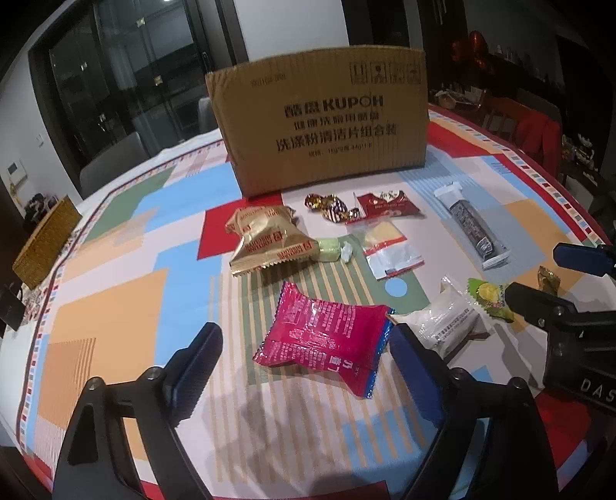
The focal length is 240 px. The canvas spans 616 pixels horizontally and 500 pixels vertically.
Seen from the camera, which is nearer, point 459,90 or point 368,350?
point 368,350

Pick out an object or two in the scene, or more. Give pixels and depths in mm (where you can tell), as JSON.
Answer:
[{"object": "gold bag", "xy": [266, 239], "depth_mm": 164}, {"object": "pink packet", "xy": [327, 335], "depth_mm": 119}, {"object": "brown cardboard box", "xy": [323, 123], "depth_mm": 205}, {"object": "woven box", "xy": [42, 242]}]

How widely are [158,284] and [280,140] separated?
187 mm

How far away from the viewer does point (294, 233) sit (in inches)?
6.73

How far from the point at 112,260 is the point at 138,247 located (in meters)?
0.05

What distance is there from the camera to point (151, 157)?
26.38 inches

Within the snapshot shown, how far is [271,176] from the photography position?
24.1 cm

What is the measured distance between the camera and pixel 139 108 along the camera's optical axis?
1006mm

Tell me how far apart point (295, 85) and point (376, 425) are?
0.27 metres

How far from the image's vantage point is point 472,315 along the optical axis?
4.37 inches

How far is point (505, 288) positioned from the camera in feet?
0.41

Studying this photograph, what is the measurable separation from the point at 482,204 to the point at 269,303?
0.24 metres

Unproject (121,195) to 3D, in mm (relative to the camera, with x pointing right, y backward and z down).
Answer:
(-456, -439, -165)

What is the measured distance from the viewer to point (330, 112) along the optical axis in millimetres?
197

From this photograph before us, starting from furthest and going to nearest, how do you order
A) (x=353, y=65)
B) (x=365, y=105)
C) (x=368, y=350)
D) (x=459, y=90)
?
(x=459, y=90), (x=365, y=105), (x=353, y=65), (x=368, y=350)

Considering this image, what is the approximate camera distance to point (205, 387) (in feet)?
0.43

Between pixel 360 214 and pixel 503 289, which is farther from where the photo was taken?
pixel 360 214

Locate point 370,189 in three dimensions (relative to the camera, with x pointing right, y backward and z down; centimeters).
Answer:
(7.1, -24.1, -7.9)
